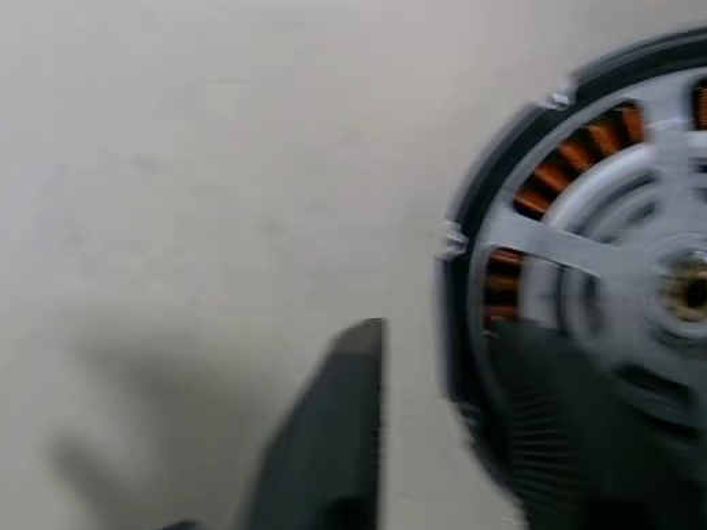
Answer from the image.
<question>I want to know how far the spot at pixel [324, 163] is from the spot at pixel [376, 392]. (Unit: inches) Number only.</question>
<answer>3.9</answer>
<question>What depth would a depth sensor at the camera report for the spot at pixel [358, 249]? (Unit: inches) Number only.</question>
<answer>5.9</answer>
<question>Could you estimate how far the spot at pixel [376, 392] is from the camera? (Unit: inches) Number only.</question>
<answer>3.0</answer>
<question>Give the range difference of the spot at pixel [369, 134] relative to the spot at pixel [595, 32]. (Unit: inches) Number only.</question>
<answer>1.0</answer>
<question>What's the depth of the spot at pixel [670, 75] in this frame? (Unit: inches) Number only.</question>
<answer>3.8</answer>
